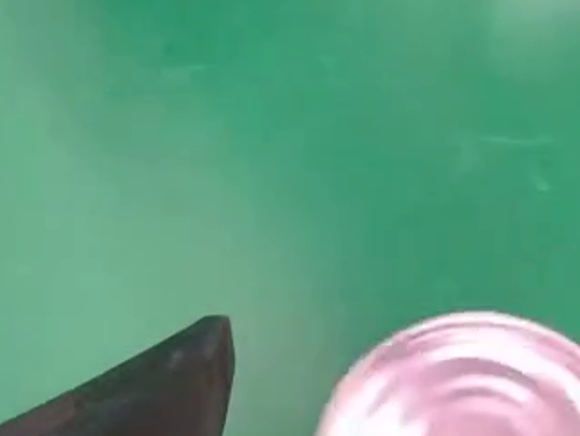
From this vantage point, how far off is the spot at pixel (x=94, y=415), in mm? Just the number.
71

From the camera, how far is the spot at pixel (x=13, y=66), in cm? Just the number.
25.9

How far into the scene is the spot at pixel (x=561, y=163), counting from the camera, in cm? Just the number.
20.8

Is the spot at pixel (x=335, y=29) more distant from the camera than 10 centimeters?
yes

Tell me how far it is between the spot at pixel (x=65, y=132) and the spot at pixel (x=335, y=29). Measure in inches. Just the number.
4.5

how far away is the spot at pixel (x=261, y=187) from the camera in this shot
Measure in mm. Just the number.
218

